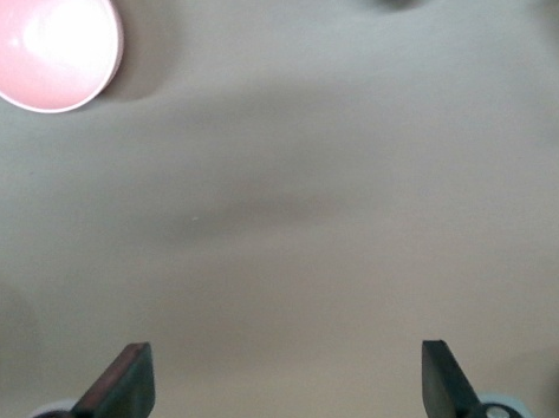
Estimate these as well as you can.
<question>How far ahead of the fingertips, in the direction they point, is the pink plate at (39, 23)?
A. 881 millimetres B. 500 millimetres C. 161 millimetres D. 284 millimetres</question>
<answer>D. 284 millimetres</answer>
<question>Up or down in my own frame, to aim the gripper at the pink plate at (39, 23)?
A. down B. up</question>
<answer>B. up</answer>
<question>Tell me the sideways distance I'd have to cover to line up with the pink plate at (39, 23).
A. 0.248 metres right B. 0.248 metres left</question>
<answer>B. 0.248 metres left</answer>
